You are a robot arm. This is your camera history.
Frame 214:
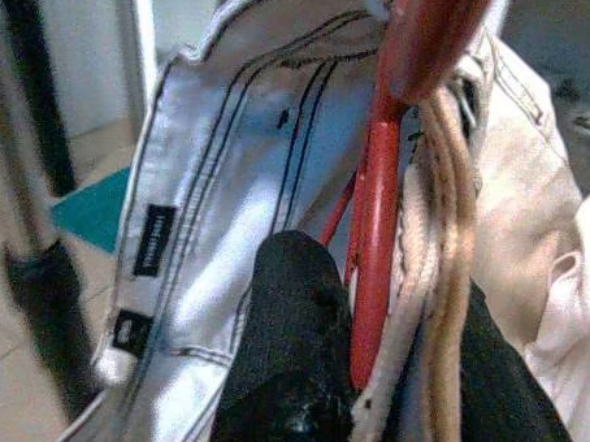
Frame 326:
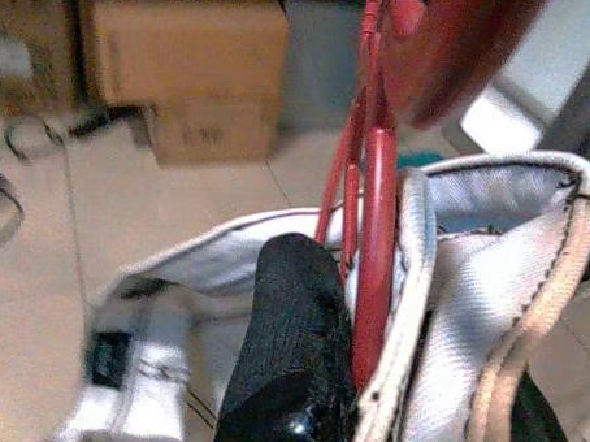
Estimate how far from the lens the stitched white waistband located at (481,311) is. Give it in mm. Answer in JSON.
{"estimate_mm": 61}
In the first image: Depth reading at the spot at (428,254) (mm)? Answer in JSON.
{"estimate_mm": 64}
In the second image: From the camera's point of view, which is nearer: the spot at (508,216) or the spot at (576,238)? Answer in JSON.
{"estimate": "spot at (576,238)"}
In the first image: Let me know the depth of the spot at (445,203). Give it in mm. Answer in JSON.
{"estimate_mm": 63}
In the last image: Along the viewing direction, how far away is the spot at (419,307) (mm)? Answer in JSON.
{"estimate_mm": 63}
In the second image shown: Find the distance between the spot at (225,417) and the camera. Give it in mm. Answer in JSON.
{"estimate_mm": 63}
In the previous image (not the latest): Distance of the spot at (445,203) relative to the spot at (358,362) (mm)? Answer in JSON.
{"estimate_mm": 22}
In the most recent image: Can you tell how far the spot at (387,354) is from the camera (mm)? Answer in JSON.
{"estimate_mm": 61}
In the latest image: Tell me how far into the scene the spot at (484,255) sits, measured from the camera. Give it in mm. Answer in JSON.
{"estimate_mm": 67}
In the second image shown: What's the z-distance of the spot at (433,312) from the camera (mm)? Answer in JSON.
{"estimate_mm": 65}
